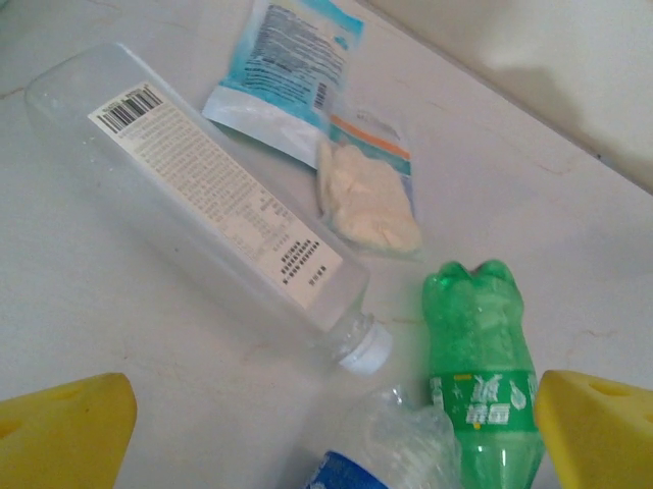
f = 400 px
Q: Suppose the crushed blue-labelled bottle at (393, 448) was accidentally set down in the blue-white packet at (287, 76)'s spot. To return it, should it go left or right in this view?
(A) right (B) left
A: A
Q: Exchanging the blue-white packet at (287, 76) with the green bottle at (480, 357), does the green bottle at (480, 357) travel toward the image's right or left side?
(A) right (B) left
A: B
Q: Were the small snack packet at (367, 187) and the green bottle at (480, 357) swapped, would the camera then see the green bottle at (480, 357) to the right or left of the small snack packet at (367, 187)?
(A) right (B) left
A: B
